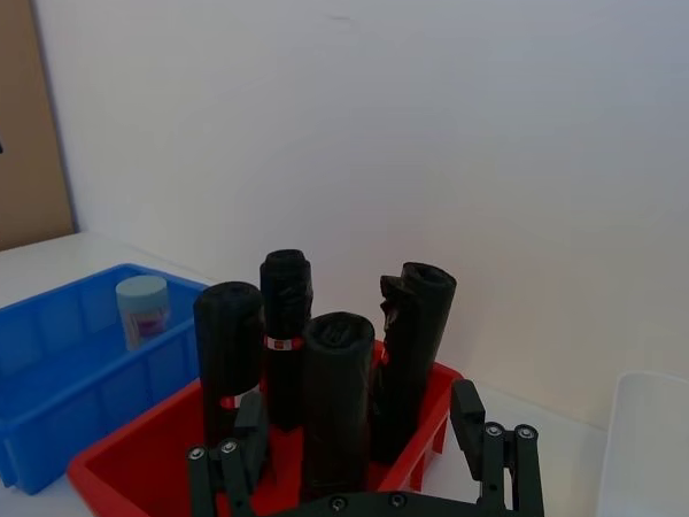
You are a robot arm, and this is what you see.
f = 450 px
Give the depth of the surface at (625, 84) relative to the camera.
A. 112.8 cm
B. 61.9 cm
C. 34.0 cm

C

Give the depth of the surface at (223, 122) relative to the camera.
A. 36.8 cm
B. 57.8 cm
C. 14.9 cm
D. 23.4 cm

B

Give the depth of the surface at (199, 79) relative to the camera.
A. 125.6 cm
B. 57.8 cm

B

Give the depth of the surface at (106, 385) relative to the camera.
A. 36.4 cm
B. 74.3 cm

A

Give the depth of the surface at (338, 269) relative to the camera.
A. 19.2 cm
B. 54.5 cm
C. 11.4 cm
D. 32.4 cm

B

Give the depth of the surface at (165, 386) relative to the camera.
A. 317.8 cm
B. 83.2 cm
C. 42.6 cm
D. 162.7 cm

C

